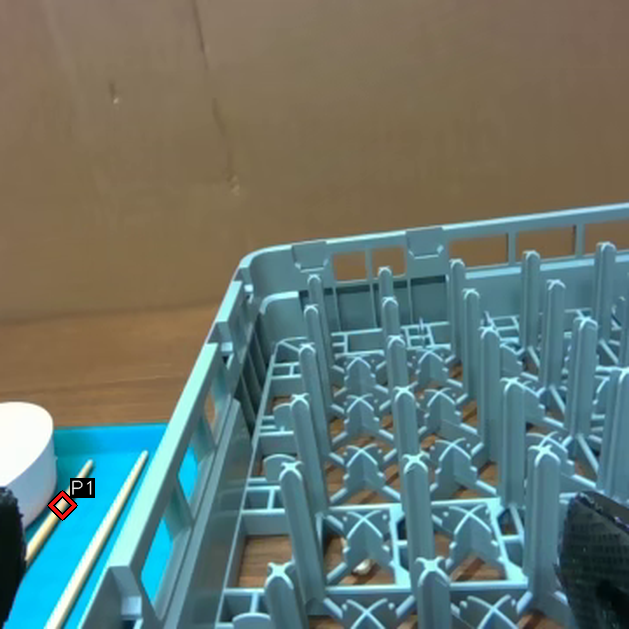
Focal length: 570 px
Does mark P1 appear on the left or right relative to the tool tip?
left
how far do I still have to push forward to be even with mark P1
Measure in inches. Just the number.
8.4
